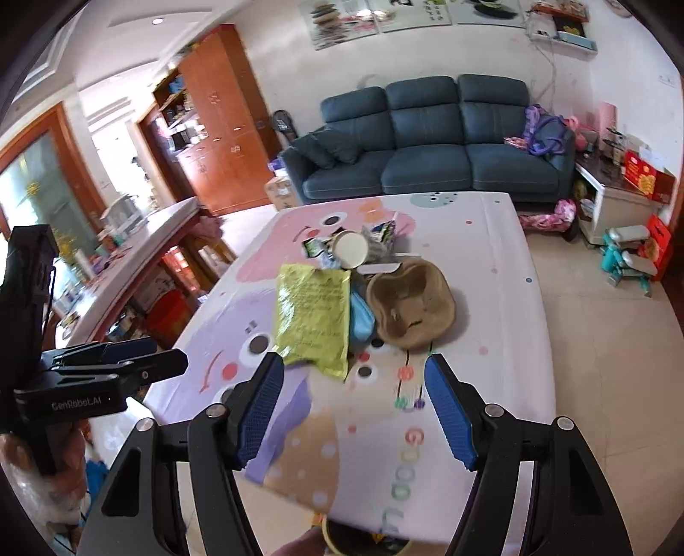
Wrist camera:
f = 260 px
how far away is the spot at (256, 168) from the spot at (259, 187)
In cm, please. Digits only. 27.6
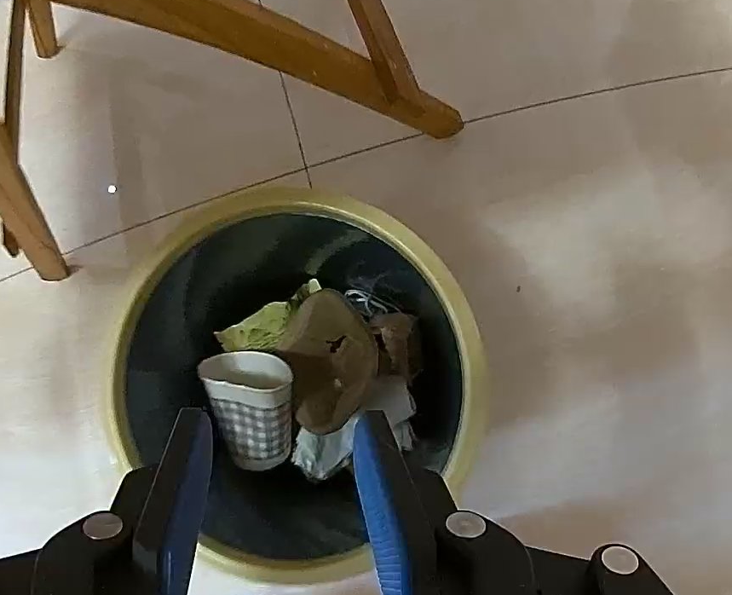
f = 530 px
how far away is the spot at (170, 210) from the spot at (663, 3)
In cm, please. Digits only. 82.7
